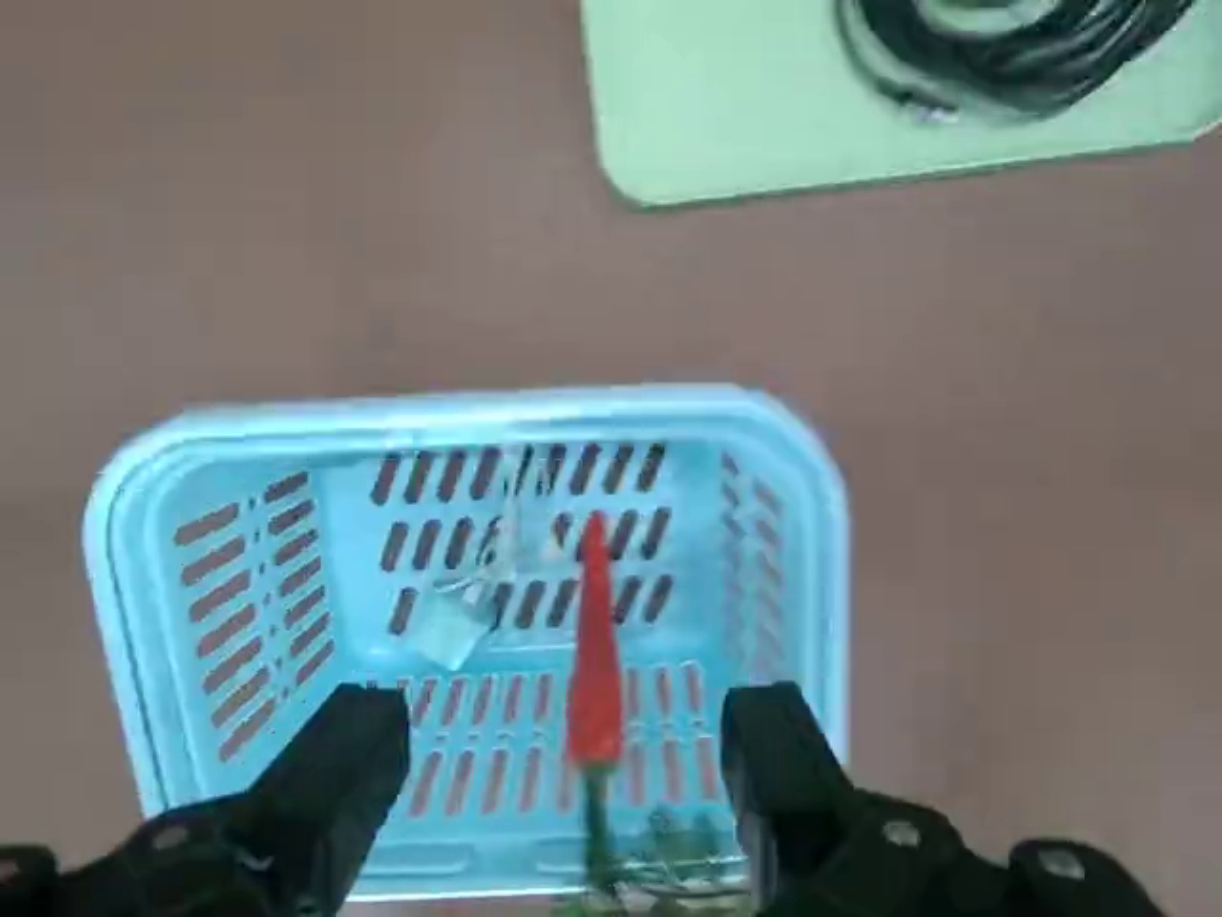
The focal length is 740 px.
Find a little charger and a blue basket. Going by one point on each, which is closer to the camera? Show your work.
Little charger: pixel (457, 623), depth ~ 47.8 cm
Blue basket: pixel (476, 411), depth ~ 29.8 cm
Depths: 29.8 < 47.8
Answer: blue basket
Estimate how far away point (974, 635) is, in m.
0.513
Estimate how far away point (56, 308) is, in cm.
46.1
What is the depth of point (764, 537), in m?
0.371
